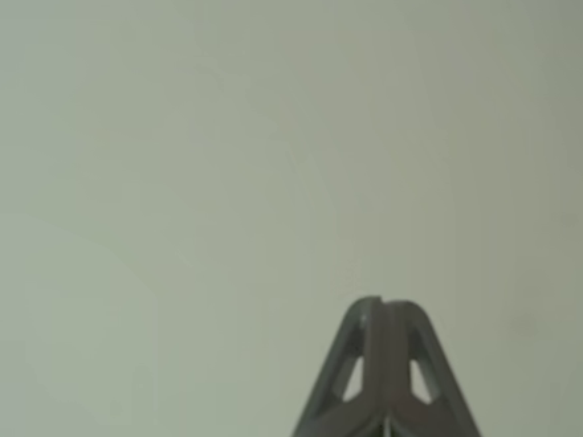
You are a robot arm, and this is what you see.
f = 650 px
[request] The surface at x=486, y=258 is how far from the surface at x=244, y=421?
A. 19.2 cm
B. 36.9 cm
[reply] B
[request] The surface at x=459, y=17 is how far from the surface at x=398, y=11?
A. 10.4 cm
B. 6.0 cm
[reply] B
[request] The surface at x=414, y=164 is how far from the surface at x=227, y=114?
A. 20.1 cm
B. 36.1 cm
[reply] A
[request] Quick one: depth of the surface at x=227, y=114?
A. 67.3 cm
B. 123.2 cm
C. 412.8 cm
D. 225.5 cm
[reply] A
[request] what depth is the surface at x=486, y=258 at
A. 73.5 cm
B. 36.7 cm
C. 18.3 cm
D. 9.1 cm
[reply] A
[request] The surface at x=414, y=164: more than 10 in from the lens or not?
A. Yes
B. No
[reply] A
